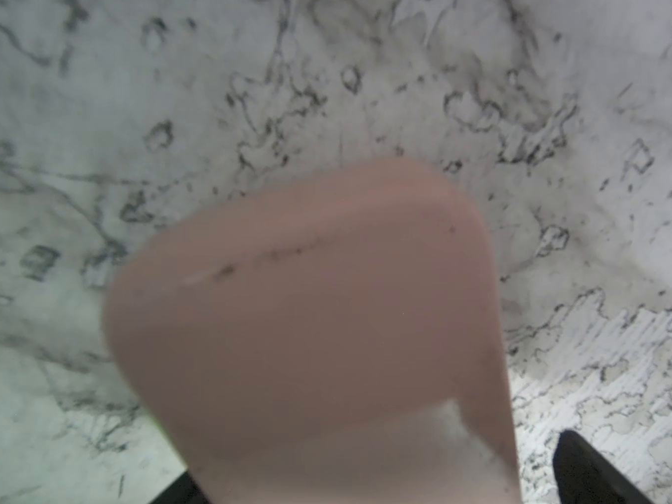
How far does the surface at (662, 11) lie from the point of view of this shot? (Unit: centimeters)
approx. 6 cm
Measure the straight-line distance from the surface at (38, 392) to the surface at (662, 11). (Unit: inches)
approx. 7 in
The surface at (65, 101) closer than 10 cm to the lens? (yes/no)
yes
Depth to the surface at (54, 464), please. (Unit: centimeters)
approx. 11 cm
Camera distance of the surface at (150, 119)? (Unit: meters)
approx. 0.07 m
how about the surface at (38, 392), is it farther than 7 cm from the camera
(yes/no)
yes
